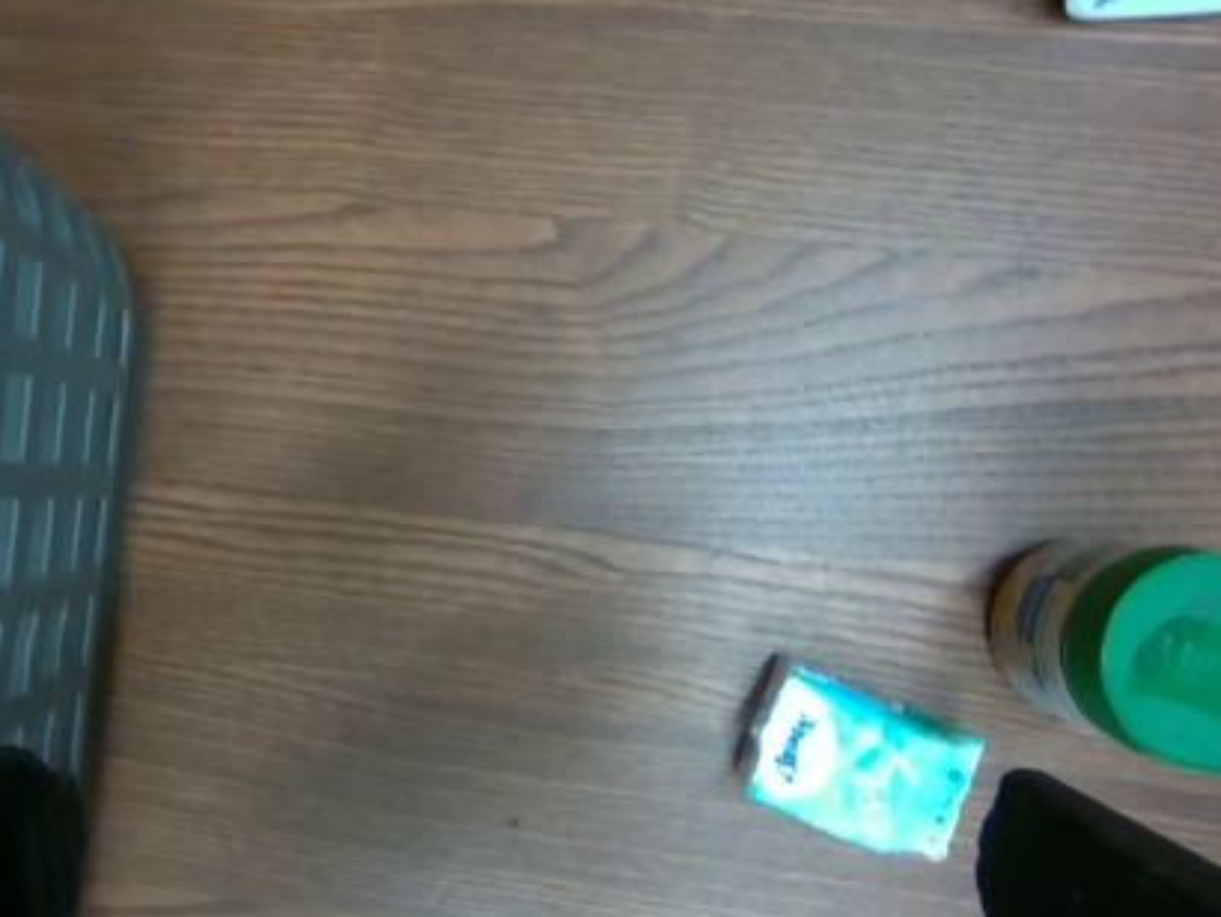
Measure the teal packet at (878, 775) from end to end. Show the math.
Actual span ≈ 7.7 cm
Edges: (751, 721), (959, 809)
Apparent span = √((959 - 751)² + (809 - 721)²) = 226 px
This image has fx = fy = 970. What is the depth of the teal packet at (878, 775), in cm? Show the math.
Distance = focal length × actual span / apparent span = 970 × 7.7 / 226 = 33.0 cm
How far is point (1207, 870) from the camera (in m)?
0.071
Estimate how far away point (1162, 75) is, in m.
0.370
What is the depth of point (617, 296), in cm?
38.3
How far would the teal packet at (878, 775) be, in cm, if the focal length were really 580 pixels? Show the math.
Distance = focal length × actual span / apparent span = 580 × 7.7 / 226 = 19.8 cm
